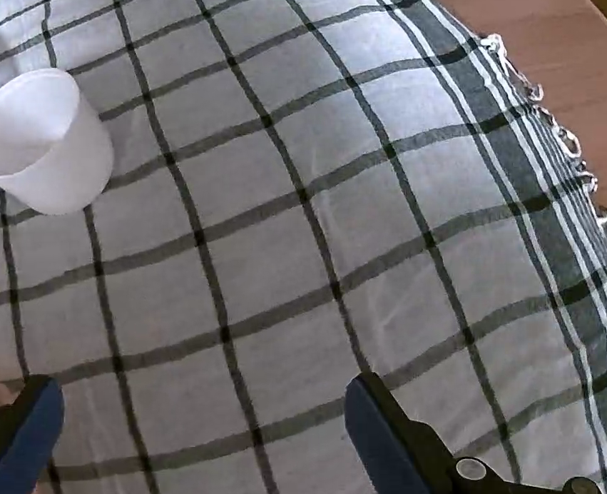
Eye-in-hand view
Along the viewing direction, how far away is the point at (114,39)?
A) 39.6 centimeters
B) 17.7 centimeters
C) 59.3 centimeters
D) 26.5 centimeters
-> D
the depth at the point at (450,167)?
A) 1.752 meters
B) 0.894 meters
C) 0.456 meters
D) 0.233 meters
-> D
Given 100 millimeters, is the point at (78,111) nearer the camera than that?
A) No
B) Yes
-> A
